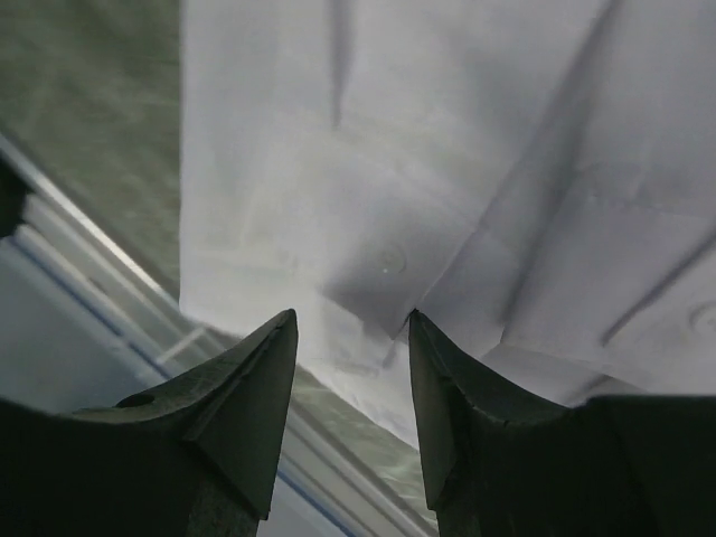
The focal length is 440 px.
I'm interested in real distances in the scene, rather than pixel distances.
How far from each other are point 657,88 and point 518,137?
32 millimetres

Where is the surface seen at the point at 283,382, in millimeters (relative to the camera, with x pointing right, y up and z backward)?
(-24, -33, -127)

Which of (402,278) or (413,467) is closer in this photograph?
(402,278)

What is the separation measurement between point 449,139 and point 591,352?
83 mm

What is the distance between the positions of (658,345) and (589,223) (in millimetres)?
47

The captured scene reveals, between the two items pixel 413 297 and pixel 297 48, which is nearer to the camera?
pixel 297 48

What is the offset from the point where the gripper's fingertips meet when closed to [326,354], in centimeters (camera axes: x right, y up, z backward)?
(-1.2, -1.9, -4.1)

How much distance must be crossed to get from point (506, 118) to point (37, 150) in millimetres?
204

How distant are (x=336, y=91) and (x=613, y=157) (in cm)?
7.7

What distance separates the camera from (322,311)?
0.18m

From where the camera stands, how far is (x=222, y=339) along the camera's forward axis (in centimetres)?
22.6

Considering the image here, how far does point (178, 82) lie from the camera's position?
0.15m

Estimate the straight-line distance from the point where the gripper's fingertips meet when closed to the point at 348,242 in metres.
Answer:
0.03

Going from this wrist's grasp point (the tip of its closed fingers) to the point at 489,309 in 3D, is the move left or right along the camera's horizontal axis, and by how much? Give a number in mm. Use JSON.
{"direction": "right", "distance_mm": 48}

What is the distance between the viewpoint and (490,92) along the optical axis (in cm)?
11.3

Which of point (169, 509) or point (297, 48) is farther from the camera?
point (297, 48)

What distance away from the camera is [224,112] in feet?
0.48

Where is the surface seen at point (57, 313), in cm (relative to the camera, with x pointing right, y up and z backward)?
(-19.6, -3.0, -27.6)

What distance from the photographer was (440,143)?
0.412ft

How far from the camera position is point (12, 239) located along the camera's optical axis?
9.77 inches

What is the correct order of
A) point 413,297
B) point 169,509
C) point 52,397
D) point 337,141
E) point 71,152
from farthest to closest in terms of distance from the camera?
1. point 52,397
2. point 71,152
3. point 413,297
4. point 337,141
5. point 169,509

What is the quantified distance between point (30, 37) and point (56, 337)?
20.9 centimetres

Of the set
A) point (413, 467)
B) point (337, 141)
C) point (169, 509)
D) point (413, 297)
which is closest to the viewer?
point (169, 509)

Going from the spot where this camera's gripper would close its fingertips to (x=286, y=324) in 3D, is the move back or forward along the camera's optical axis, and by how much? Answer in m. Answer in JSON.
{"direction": "back", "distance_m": 0.019}

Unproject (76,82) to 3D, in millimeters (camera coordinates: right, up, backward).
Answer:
(-111, 70, -166)

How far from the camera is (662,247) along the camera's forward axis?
0.12 m

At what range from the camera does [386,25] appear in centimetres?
11.2
